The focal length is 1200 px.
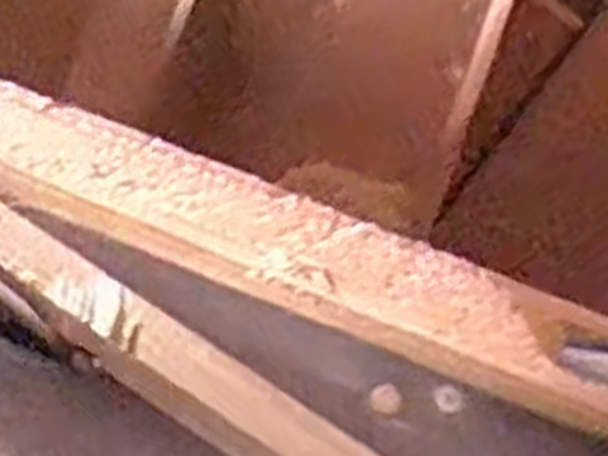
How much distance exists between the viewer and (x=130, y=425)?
0.63 metres

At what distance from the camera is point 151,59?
0.88 m

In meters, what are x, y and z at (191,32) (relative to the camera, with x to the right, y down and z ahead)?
(-0.079, -0.137, 0.848)

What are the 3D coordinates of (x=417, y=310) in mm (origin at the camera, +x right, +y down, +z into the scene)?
(59, 44, 645)

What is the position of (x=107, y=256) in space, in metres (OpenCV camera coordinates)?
(-0.113, 0.016, 0.682)

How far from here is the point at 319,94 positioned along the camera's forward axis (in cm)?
82.3

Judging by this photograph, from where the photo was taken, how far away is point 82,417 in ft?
2.04

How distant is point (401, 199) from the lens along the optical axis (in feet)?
2.71

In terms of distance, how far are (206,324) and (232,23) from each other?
24.7cm

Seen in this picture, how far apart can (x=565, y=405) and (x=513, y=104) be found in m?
0.32

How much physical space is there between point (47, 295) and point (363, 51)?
28.5cm

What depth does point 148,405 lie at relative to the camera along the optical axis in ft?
2.08

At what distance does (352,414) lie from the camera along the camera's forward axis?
2.200 feet

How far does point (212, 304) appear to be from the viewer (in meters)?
0.68

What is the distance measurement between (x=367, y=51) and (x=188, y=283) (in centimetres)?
20.6

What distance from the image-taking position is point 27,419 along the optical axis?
61.6 centimetres
